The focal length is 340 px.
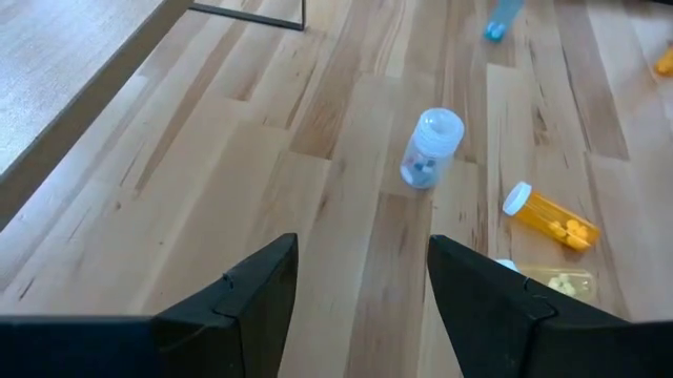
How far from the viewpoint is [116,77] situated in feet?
0.43

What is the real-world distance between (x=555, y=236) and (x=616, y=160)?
0.387 ft

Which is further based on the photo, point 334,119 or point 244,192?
point 334,119

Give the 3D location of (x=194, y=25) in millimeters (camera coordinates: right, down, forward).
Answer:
(-158, -182, 369)

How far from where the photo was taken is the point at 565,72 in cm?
36.6

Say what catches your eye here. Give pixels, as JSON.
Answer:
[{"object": "clear bottle", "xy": [429, 147]}]

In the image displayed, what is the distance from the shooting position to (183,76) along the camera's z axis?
0.33 m

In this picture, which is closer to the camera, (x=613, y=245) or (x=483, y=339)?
(x=483, y=339)

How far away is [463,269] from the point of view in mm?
82

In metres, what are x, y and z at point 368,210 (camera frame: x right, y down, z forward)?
(0.023, 0.014, 0.265)

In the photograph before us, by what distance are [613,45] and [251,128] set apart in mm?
429

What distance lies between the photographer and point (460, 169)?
0.29 meters

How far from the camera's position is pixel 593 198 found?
0.28 meters

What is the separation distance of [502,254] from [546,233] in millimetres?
41

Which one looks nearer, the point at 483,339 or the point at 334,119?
the point at 483,339

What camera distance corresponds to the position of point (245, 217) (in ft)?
0.84

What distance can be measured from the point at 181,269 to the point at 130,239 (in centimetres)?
4.5

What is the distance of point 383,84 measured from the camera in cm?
33.9
